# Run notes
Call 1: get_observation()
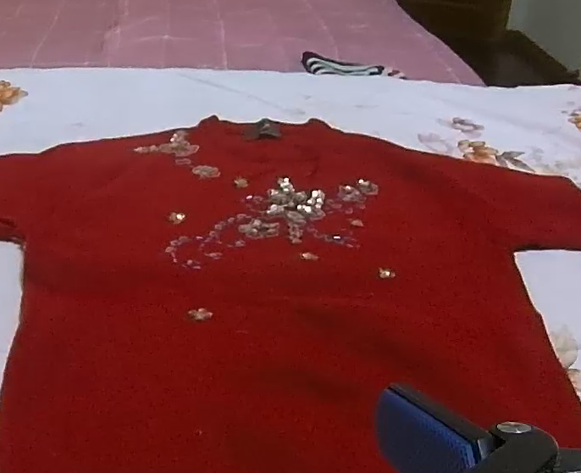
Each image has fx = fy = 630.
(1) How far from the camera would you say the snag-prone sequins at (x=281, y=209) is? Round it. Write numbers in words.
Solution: twenty-three inches
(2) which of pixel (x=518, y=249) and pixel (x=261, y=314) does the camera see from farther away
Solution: pixel (x=518, y=249)
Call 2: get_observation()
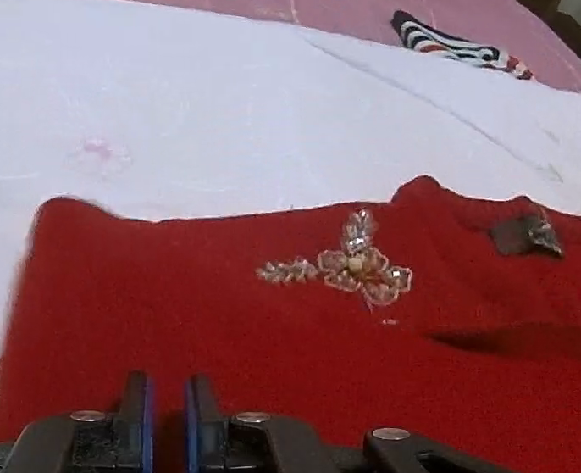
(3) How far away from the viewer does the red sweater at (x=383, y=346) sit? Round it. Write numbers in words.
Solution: eight inches
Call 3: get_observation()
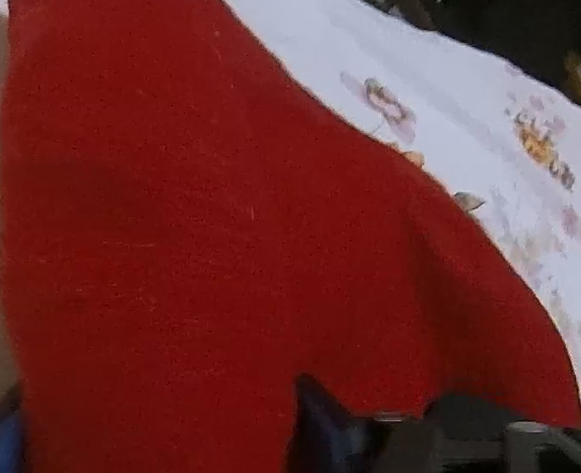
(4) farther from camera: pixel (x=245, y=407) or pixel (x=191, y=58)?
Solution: pixel (x=191, y=58)
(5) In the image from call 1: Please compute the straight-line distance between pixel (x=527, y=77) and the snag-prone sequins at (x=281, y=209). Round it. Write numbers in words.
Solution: one hundred twenty-one inches
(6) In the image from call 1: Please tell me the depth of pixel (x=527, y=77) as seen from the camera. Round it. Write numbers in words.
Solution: one hundred twenty-seven inches
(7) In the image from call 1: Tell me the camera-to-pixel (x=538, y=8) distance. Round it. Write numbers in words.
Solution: one hundred thirty-four inches
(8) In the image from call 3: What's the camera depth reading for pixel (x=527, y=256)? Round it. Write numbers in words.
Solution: sixteen inches
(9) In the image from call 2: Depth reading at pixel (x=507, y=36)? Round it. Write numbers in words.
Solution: forty-seven inches
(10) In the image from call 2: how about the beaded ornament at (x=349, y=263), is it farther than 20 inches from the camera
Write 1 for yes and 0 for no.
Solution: 0
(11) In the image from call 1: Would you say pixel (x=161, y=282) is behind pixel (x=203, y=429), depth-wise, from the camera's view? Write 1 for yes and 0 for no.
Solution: 1
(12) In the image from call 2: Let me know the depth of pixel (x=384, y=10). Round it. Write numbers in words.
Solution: forty-three inches
